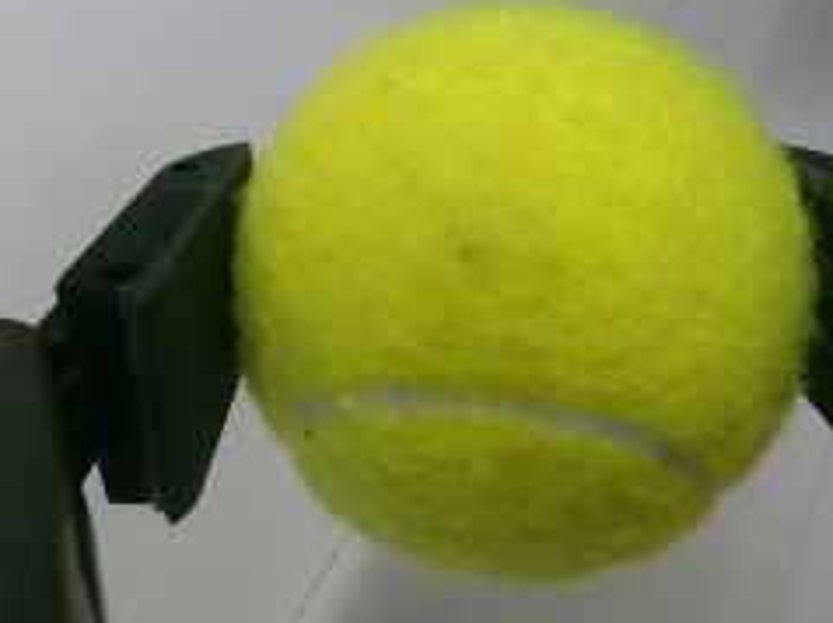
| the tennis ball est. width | 54 mm. |
